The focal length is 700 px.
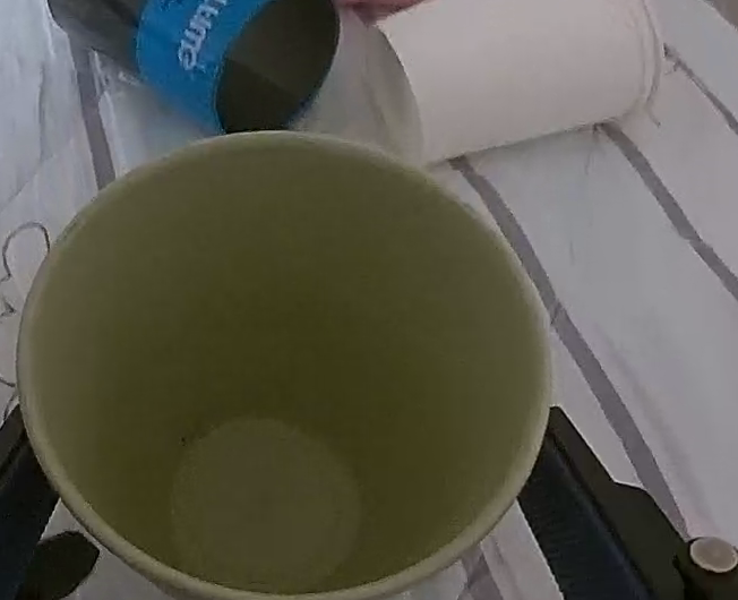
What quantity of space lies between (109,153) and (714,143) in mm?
244

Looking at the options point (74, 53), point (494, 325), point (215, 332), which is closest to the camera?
point (494, 325)

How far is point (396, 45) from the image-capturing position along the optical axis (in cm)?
21.1

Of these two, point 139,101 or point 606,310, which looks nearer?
point 606,310

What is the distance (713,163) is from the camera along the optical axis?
0.257 m

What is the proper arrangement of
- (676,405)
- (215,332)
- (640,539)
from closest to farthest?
(640,539) → (215,332) → (676,405)

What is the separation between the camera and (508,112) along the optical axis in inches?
8.82

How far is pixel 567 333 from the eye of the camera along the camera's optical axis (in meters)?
0.215

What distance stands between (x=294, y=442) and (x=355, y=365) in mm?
42

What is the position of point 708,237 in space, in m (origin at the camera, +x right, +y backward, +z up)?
(0.127, -0.238, 0.021)

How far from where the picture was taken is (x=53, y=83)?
0.864ft

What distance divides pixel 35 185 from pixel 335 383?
148 millimetres

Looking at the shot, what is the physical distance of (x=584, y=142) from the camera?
0.258 meters

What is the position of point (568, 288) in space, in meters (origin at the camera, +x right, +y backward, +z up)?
(0.066, -0.223, 0.003)

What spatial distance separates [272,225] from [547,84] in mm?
134

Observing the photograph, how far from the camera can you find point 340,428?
17.4cm

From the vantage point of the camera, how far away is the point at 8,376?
19.3 centimetres

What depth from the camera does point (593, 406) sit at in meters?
0.202

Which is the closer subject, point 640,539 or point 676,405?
point 640,539

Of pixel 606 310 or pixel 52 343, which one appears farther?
pixel 606 310

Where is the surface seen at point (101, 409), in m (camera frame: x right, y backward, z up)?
(-0.049, -0.122, -0.021)

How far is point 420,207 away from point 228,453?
0.097 m

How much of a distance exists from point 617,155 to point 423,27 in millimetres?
94
